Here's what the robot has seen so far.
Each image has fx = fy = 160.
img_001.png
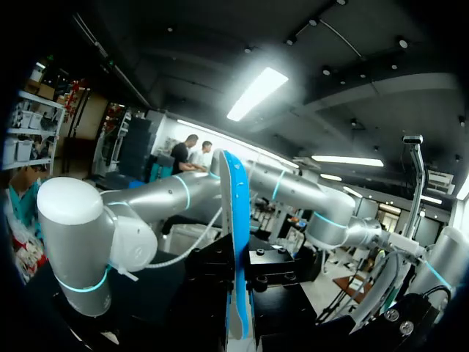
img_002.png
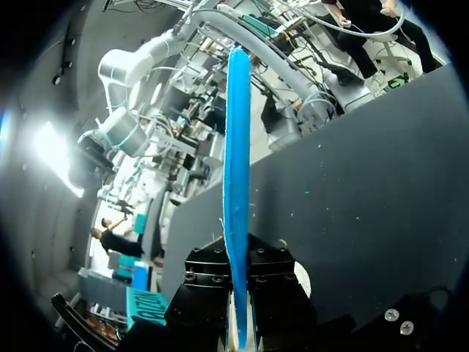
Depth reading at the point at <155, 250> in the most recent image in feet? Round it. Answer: approximately 3 feet
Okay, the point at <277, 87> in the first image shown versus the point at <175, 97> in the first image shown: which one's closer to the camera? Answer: the point at <277, 87> in the first image shown
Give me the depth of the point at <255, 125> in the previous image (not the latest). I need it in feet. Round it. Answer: approximately 13 feet
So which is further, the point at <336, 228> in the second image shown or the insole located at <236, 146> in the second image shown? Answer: the point at <336, 228> in the second image shown
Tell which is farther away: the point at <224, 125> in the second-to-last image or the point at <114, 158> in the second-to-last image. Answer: the point at <224, 125> in the second-to-last image
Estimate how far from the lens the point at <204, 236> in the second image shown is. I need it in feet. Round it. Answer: approximately 1 foot
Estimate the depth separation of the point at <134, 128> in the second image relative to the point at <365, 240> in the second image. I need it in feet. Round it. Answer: approximately 1 foot
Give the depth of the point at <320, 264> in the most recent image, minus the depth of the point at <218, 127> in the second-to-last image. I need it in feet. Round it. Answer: -14 feet
